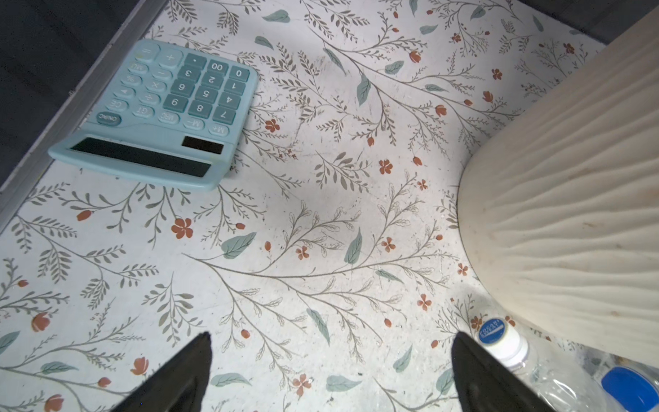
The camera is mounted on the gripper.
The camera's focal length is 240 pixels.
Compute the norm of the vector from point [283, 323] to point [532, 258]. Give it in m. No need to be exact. 0.21 m
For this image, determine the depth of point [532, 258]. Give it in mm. 182 mm
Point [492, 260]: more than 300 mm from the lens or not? Nope
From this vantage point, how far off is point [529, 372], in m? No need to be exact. 0.24 m
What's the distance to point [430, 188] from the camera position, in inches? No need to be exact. 11 in
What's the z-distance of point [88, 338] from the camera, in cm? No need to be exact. 19 cm
